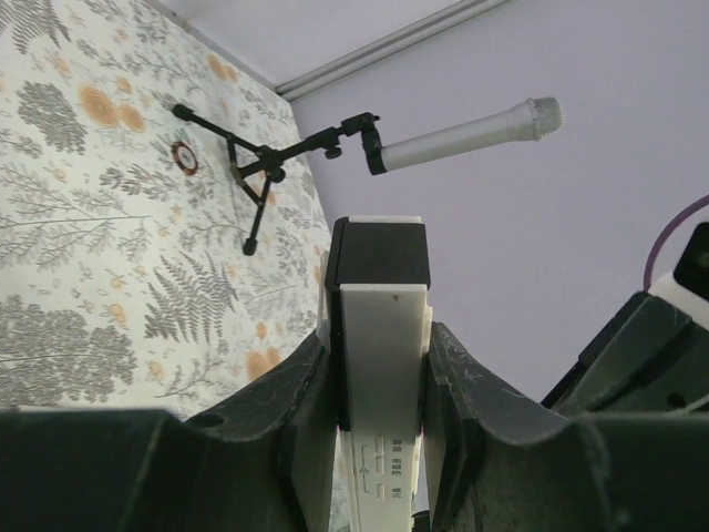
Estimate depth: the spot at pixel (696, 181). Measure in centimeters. The camera is 74.0 centimeters from the spot at pixel (696, 181).
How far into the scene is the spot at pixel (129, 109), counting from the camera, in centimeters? I'd estimate 50.7 centimeters.
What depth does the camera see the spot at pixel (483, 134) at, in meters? The camera is 0.538 meters from the spot at pixel (483, 134).
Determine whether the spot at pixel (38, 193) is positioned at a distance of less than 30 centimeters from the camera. no
